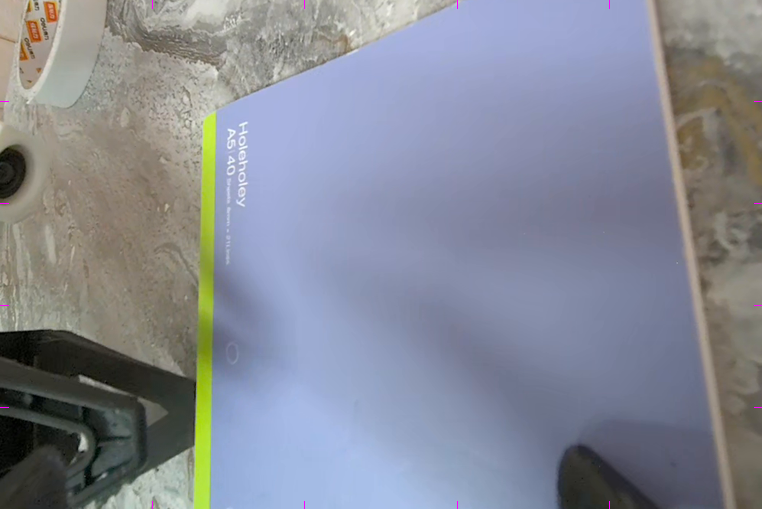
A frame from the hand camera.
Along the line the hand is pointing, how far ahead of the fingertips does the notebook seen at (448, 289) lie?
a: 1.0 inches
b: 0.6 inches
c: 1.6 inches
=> c
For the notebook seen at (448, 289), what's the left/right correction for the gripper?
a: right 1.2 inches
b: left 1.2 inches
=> a
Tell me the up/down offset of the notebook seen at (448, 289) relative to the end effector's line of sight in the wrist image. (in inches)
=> up 0.4 inches
